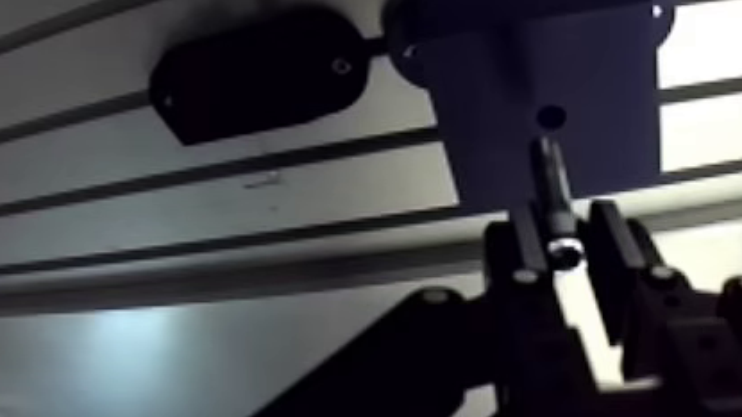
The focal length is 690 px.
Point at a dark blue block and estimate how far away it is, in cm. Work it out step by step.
Location: (555, 86)
Opposite edges: (423, 89), (657, 50)
Size in the image = sqrt((657 - 423)**2 + (89 - 50)**2) = 237 px
Actual size ~ 7.6 cm
Depth = focal length * actual size / size in the image = 690 * 7.6 / 237 = 22.1 cm
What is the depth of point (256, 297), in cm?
37.6
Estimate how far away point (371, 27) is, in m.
0.283
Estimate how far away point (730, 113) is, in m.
0.305
